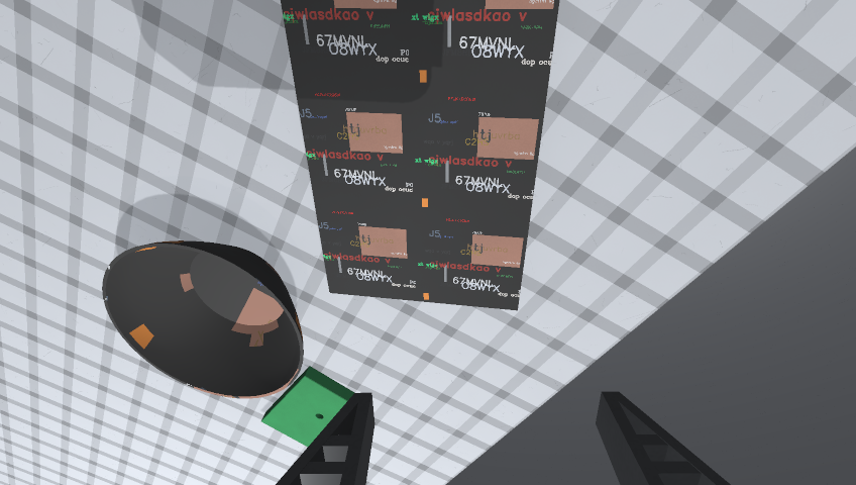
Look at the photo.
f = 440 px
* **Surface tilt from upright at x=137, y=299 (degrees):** 32
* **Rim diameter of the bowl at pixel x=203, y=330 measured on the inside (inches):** 5
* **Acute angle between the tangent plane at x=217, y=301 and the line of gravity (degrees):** 90
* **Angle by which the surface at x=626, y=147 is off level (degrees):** 0
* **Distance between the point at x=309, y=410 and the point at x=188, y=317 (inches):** 5
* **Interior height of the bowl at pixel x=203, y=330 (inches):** 2
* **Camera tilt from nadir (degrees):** 34
